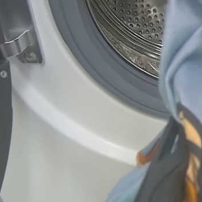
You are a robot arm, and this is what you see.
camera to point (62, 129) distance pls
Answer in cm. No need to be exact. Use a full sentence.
Seen from the camera, point (62, 129) lies at a depth of 39 cm.
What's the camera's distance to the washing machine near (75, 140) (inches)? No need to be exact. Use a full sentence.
The depth of the washing machine near (75, 140) is 16 in.
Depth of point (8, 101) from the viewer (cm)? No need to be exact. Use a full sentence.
Point (8, 101) has a depth from the camera of 32 cm.
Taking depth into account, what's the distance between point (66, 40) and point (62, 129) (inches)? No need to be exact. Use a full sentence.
The direct distance between point (66, 40) and point (62, 129) works out to 5 in.
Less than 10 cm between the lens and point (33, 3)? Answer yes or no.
no
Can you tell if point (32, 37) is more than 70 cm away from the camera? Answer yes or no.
no
